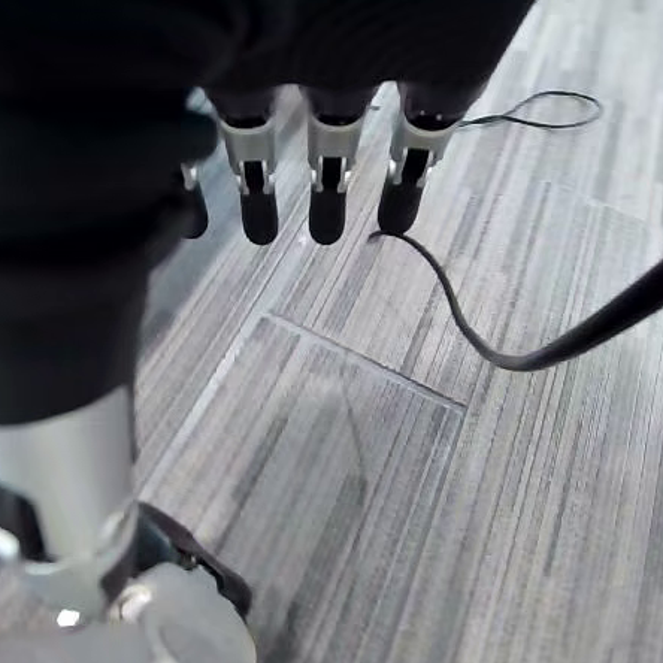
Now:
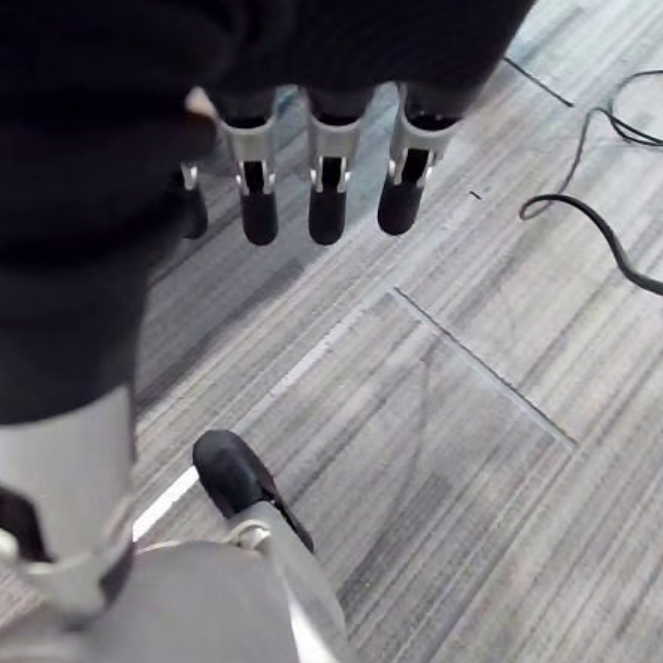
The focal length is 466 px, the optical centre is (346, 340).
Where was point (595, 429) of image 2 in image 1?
on the gripper
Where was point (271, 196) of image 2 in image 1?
on the gripper
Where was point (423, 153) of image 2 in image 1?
on the gripper
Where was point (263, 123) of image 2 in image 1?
on the gripper
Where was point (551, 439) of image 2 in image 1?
on the gripper
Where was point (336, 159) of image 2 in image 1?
on the gripper
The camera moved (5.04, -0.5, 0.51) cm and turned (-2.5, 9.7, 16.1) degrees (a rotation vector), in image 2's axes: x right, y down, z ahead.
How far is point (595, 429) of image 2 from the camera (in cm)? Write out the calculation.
Same point in image 1: it moves with the camera, so can't triangulate
Depth by eye ≈ 6.7 cm
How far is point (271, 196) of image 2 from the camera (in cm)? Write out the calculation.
Same point in image 1: it moves with the camera, so can't triangulate
Depth by eye ≈ 16.4 cm
